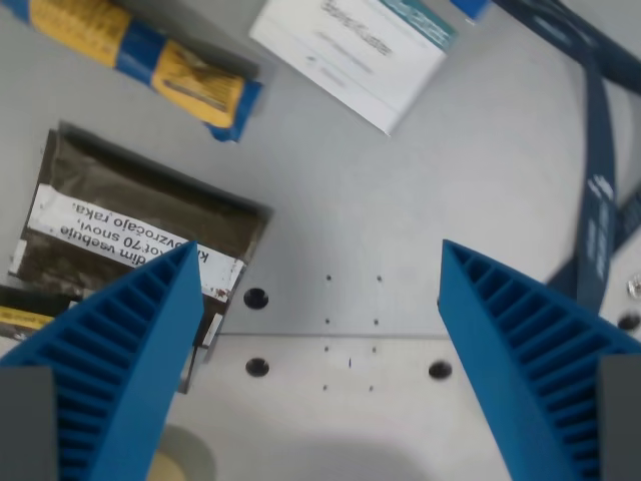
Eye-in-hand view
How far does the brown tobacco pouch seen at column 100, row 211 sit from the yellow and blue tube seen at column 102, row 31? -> 12.1 centimetres
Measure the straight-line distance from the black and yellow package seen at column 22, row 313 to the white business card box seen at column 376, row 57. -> 28.6 centimetres
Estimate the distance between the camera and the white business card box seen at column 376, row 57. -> 36.7 centimetres
